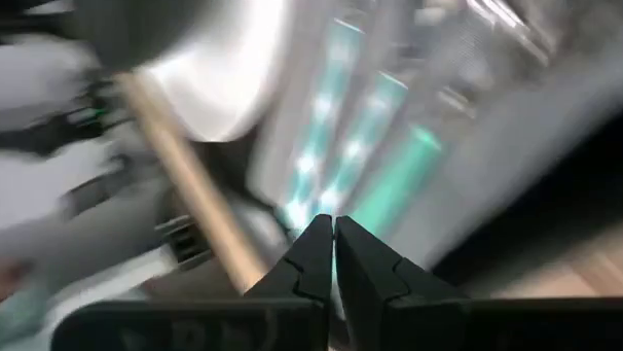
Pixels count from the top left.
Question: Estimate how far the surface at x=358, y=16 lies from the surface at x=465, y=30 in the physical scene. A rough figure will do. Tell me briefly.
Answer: Looks like 5 cm.

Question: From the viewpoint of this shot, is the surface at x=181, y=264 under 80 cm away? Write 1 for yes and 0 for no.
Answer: 1

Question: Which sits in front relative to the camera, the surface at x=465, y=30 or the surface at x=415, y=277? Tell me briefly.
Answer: The surface at x=415, y=277, I think.

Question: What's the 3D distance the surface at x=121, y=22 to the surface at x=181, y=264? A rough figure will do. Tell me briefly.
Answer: Roughly 26 cm.

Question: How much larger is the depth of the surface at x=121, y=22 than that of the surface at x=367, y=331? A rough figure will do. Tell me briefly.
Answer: 17 cm, approximately.

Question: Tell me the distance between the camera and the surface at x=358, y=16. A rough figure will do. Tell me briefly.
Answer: 14 cm.

